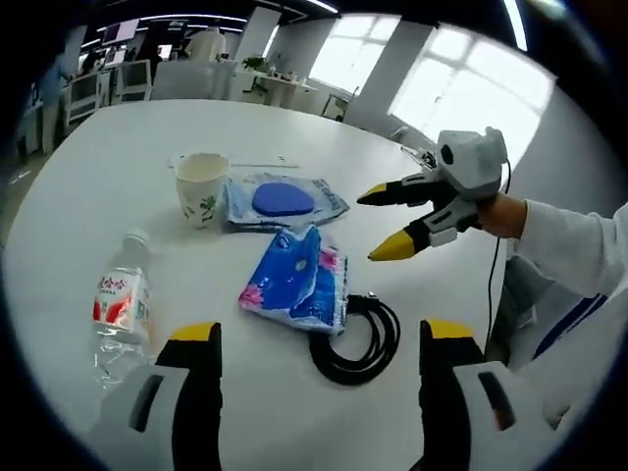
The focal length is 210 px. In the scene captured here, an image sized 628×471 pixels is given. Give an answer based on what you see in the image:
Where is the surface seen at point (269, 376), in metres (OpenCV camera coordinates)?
(-0.049, 0.134, 0.156)

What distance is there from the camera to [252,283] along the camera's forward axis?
0.705ft

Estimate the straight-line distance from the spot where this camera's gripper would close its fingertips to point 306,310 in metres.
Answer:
0.071

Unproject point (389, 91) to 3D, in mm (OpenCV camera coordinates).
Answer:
(922, -1939, 2229)

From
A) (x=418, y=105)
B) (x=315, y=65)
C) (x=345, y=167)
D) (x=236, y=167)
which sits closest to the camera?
(x=236, y=167)

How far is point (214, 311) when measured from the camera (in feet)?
0.588

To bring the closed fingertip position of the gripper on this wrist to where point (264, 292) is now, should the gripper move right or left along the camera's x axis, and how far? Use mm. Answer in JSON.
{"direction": "left", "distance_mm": 58}

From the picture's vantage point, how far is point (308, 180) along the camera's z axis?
0.409 m

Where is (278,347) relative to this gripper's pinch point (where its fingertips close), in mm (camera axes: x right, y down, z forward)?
(-41, 63, 57)

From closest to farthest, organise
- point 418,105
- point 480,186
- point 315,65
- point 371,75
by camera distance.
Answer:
1. point 480,186
2. point 418,105
3. point 371,75
4. point 315,65

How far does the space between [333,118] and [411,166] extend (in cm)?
233.2

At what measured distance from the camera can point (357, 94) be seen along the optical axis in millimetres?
2645

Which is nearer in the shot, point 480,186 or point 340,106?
point 480,186

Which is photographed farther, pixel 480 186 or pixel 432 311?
pixel 432 311

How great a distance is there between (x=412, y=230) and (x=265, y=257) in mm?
175

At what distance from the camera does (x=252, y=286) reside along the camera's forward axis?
212 millimetres

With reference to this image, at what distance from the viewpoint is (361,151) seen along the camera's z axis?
784 millimetres

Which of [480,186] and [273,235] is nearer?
[480,186]

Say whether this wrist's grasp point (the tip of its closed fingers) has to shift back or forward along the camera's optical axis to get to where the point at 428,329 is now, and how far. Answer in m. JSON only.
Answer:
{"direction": "back", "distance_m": 0.031}

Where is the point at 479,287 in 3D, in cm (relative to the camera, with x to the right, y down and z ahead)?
(43.2, 14.5, 43.1)

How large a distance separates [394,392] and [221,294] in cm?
23.0

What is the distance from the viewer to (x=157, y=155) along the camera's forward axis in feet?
0.985

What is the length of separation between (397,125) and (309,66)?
2.752m

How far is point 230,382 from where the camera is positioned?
0.449ft

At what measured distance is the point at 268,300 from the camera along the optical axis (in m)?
0.203

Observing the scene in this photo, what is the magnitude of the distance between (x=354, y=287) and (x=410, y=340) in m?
0.114

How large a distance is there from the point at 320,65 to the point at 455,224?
14.821 ft
